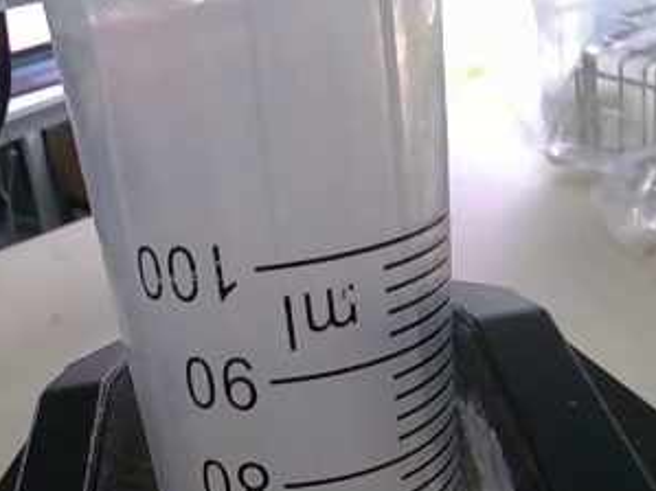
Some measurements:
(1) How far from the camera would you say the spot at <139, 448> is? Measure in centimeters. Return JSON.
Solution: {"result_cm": 7.9}
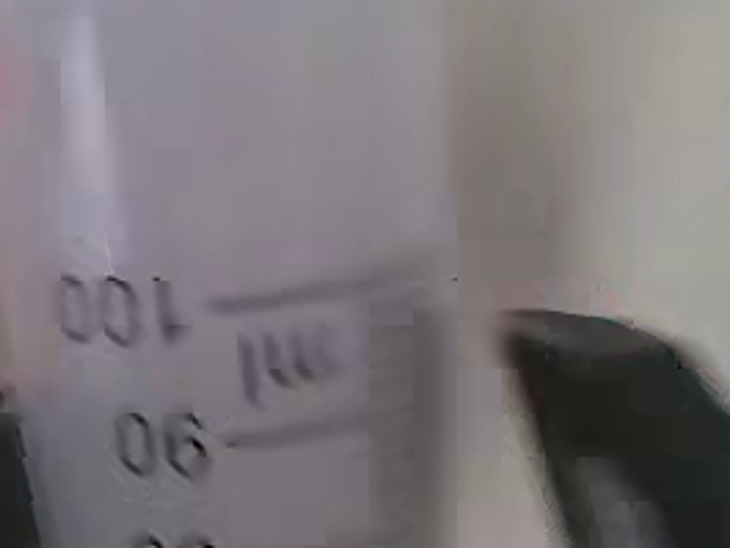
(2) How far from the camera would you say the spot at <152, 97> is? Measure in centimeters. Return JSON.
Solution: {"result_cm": 7.5}
